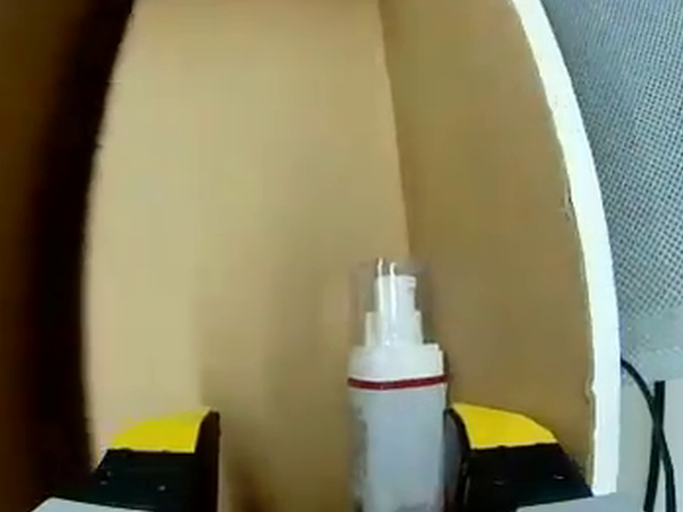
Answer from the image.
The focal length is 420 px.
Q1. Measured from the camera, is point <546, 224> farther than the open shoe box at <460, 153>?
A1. no

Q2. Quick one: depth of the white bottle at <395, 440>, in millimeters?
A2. Looks like 117 millimeters.

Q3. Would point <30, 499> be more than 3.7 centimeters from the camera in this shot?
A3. yes

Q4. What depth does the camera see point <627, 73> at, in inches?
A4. Around 8.4 inches.

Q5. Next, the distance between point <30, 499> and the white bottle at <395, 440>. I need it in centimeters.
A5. It's about 12.3 centimeters.

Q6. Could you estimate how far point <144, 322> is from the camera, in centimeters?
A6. 13.3 centimeters.

